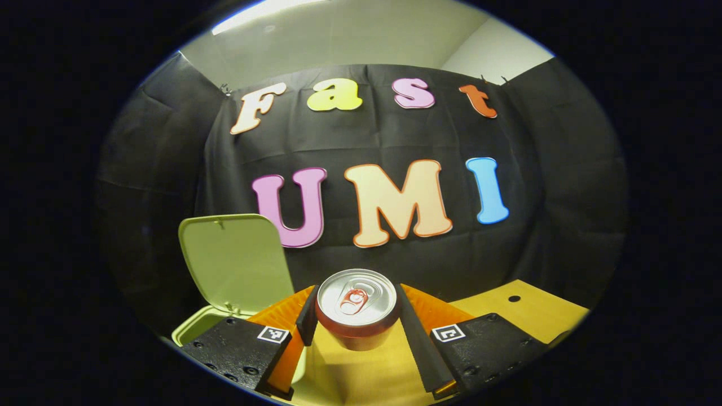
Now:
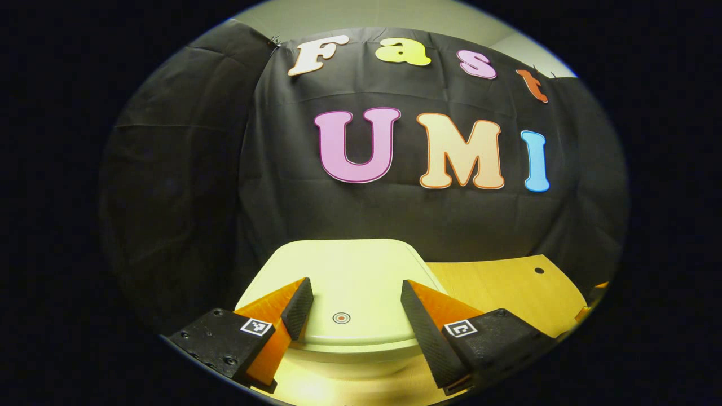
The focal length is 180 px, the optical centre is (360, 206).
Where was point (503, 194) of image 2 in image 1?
[453, 236]
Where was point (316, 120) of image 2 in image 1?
[253, 186]
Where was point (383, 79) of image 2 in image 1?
[312, 133]
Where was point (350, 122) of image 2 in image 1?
[282, 186]
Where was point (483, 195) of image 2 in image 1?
[428, 243]
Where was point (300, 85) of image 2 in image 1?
[241, 145]
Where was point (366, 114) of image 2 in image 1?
[295, 176]
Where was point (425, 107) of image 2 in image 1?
[354, 159]
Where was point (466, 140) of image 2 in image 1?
[400, 188]
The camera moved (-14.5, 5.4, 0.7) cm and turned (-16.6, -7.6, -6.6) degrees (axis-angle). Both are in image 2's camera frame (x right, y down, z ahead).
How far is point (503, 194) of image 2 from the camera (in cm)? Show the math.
In image 1: (453, 236)
Lens distortion: too large to triangulate
Estimated depth ≈ 52.5 cm
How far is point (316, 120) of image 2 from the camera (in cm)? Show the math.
In image 1: (253, 186)
Lens distortion: too large to triangulate
Estimated depth ≈ 58.4 cm
